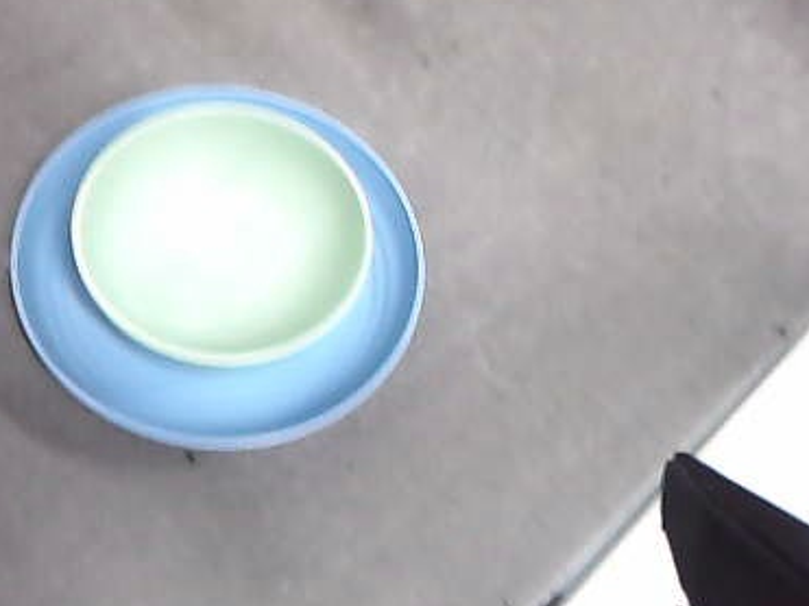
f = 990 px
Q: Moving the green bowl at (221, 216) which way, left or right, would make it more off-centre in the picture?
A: Left.
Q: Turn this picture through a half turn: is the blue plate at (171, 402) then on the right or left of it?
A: Right.
